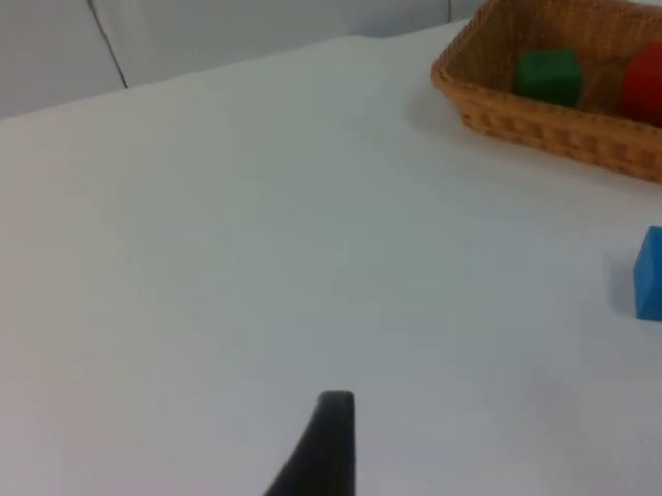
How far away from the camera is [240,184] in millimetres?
612

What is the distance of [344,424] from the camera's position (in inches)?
3.93

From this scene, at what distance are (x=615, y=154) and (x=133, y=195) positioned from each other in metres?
0.441

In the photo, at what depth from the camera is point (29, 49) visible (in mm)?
677

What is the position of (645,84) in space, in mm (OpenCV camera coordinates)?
(271, -153, 558)

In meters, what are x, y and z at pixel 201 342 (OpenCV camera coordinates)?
(-0.104, 0.065, 0.495)

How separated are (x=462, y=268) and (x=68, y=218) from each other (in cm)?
37.1

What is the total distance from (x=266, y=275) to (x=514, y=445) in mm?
237

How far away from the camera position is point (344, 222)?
1.848ft

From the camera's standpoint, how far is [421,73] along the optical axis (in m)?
0.696

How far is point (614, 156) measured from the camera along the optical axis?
546mm

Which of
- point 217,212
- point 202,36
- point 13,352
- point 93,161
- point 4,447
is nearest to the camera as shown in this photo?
point 4,447

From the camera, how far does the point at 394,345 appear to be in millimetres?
474

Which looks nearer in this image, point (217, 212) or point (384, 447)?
point (384, 447)

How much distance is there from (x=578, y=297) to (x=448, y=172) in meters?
0.172

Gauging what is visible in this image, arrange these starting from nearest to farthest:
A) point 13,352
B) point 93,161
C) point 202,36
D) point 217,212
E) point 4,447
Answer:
point 4,447 → point 13,352 → point 217,212 → point 93,161 → point 202,36

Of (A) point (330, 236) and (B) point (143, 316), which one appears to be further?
(A) point (330, 236)

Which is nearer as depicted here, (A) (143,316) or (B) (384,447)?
(B) (384,447)

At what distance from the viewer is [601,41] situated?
25.35 inches

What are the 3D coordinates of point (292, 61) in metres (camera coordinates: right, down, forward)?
(-0.050, -0.230, 0.740)

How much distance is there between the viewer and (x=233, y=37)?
2.391 ft

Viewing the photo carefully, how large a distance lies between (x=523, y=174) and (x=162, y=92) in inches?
16.27

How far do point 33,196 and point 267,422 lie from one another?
35.9 cm
